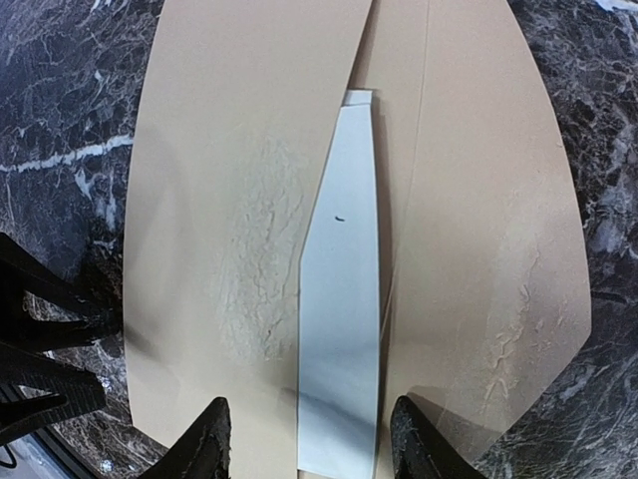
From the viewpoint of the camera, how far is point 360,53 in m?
0.094

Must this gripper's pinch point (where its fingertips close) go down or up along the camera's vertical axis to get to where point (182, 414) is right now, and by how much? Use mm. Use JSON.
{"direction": "down", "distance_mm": 26}

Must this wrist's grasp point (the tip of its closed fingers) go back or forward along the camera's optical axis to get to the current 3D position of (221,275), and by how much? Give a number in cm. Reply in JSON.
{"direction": "forward", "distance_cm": 2.3}

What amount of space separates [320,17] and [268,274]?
0.088 metres

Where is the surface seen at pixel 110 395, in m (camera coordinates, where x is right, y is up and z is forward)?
(-0.110, -0.086, 0.153)

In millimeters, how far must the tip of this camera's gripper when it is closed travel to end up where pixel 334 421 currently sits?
18

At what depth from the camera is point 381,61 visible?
0.093m

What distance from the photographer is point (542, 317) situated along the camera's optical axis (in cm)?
8.5

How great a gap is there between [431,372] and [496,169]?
64 mm

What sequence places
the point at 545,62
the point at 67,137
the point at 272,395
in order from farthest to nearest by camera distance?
the point at 67,137 > the point at 272,395 > the point at 545,62

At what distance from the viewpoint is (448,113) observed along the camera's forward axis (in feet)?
0.294

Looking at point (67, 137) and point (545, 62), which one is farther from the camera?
point (67, 137)

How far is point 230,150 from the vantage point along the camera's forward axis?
0.111 metres

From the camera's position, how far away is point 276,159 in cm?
10.6

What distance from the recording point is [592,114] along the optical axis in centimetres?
7.6

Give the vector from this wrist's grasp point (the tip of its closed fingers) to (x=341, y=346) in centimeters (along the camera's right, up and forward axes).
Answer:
(0.9, 1.9, 0.9)

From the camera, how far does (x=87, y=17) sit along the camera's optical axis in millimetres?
141

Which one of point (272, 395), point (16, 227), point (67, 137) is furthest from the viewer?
point (16, 227)

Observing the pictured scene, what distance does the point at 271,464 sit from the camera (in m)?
0.118

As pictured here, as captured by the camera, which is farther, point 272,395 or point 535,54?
point 272,395

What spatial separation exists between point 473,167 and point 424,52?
0.124ft

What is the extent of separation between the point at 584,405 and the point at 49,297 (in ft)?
0.721

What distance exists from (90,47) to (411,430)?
0.724ft

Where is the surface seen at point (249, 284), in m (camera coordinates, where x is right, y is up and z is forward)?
(-0.020, -0.015, 0.113)

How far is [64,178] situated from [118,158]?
0.049m

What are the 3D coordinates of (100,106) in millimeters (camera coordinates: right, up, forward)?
(-103, 66, 137)
